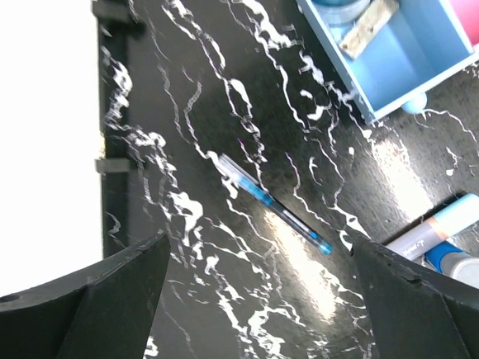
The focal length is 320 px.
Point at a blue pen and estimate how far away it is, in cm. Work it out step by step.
Position in the image: (230, 167)
Edges: (219, 159), (330, 252)
Span in the image = √((330 − 219)² + (252 − 159)²) = 145 px
Real span ≈ 14.3 cm
Depth = focal length × real span / span in the image = 320 × 14.3 / 145 = 31.6 cm
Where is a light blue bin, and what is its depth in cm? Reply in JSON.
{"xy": [423, 47], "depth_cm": 27.1}
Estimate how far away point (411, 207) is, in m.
0.302
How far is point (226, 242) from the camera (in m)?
0.336
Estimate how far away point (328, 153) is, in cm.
30.8
